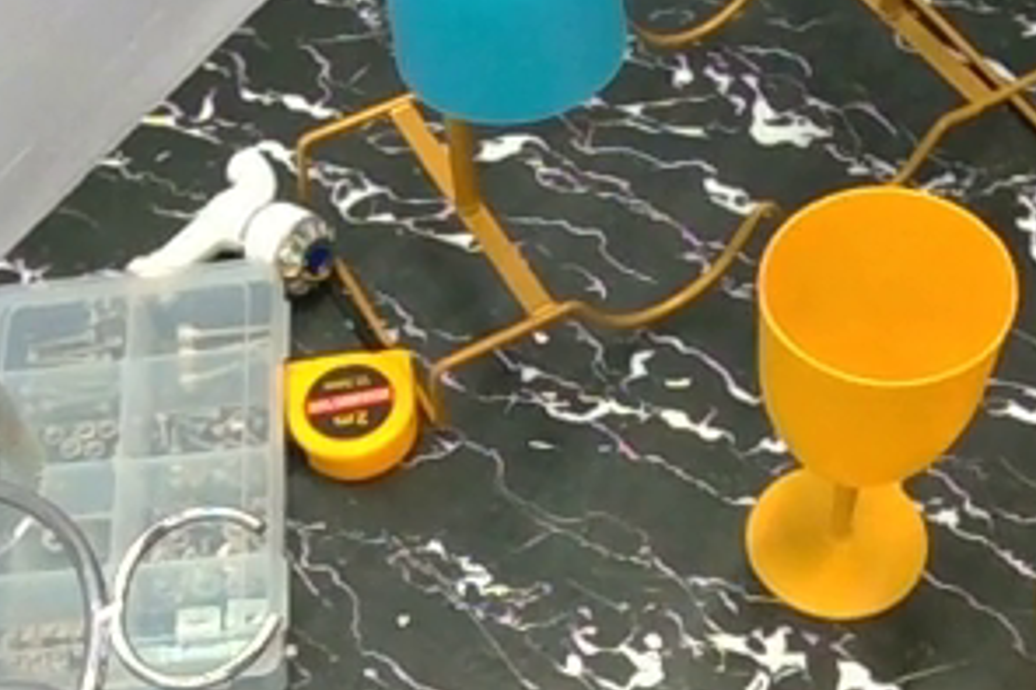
1. Is the tape measure seen at x=351, y=394's width under 9 cm? True or false?
true
2. how far away is the tape measure seen at x=351, y=394 from the camera in this shot
66.5 cm
